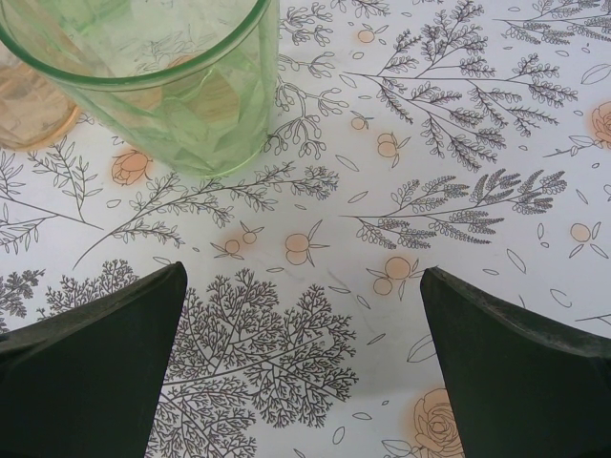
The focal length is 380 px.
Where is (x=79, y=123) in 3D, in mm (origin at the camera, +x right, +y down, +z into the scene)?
(-119, -54, 194)

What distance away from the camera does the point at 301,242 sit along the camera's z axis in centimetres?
17.7

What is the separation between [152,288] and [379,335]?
0.321 ft

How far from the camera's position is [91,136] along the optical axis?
0.630 ft

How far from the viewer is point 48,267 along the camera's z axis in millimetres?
174

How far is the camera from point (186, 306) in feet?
0.555

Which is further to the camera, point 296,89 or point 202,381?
point 296,89

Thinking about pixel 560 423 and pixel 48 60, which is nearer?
pixel 560 423

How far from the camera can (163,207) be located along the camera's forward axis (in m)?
0.182

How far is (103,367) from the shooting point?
9.1 cm

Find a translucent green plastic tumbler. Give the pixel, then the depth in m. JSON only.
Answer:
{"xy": [162, 86], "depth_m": 0.098}

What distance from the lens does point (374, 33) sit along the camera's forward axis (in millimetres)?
208

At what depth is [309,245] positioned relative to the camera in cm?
17.6

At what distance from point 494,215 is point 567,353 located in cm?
12.5

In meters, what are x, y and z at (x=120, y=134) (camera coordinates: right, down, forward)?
(-0.067, -0.034, 0.134)

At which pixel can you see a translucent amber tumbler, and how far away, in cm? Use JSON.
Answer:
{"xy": [24, 106], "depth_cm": 19.2}

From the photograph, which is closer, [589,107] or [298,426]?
[298,426]

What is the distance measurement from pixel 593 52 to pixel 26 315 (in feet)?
1.043

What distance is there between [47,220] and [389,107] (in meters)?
0.180
